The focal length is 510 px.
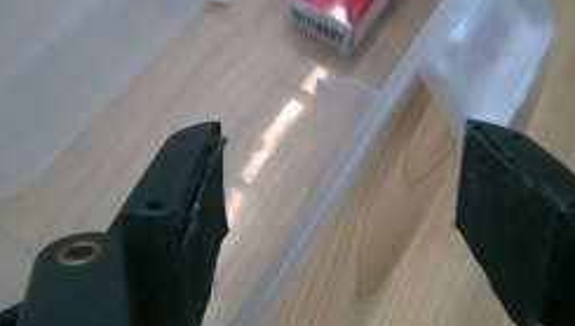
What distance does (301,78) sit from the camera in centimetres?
25.1

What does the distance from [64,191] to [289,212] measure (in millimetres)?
101

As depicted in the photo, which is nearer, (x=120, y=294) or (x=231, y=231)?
(x=120, y=294)

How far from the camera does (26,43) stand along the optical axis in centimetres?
25.9

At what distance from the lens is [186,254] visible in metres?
0.076

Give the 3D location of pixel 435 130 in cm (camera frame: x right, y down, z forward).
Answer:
(7.0, -1.6, 24.1)

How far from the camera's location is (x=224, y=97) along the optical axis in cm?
24.7

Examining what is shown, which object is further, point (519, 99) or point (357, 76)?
point (357, 76)

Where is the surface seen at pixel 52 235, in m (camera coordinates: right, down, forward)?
(-0.100, 0.031, 0.219)

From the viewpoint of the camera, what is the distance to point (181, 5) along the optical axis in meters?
0.269

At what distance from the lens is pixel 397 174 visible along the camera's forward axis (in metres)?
0.232

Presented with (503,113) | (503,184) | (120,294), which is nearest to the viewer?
(120,294)

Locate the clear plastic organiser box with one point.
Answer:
(24, 50)

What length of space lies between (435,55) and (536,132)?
0.120 meters

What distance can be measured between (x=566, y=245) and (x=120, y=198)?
19.2cm

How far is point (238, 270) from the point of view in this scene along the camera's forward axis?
0.704 feet

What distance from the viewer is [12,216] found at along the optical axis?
0.223 metres

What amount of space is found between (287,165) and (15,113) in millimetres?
134
